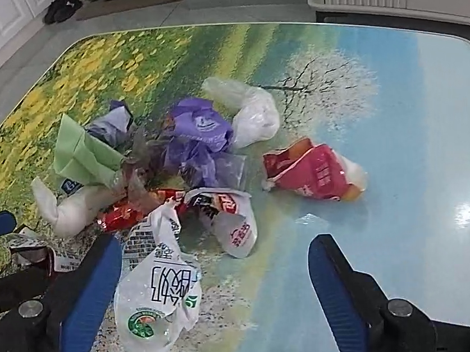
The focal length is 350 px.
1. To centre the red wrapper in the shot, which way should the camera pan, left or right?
right
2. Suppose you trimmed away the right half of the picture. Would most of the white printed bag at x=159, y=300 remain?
yes
